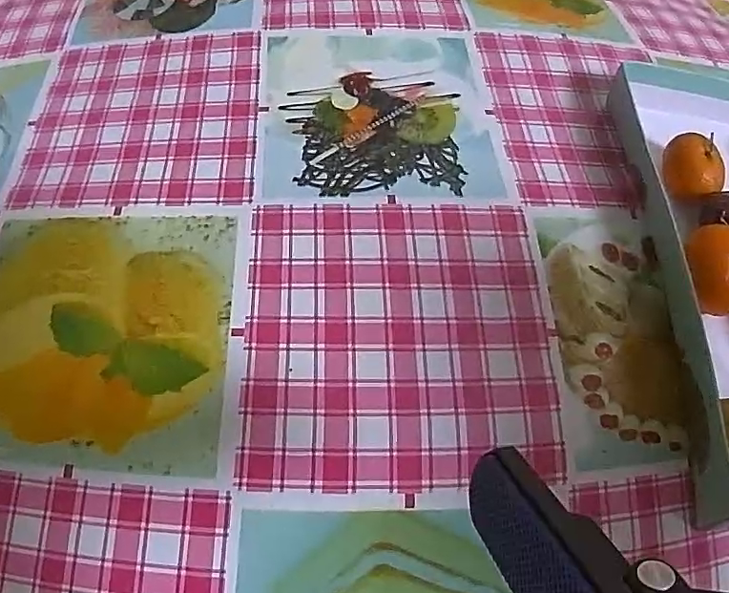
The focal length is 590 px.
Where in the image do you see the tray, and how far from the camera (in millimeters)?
(679, 291), 225 millimeters

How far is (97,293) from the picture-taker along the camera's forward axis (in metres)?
0.225

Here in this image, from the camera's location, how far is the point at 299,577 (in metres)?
0.179

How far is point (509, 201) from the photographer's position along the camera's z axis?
10.42 inches

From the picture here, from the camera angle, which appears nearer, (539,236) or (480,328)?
(480,328)

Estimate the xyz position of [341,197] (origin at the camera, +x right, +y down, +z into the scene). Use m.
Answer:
(-0.010, -0.044, 0.258)

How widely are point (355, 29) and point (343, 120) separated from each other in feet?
0.237

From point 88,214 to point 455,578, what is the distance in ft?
0.708

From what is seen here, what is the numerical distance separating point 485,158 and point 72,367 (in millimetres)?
210

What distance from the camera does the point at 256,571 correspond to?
179 millimetres

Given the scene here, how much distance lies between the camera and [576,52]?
317 millimetres

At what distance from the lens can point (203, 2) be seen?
1.058 feet

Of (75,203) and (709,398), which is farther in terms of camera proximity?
(75,203)

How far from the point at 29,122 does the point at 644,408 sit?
13.10 inches

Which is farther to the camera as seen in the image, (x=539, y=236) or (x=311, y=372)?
(x=539, y=236)

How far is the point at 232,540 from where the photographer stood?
183mm

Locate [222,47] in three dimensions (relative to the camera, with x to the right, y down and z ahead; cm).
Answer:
(-7.5, -14.1, 30.3)

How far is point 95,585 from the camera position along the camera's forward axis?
0.552 feet
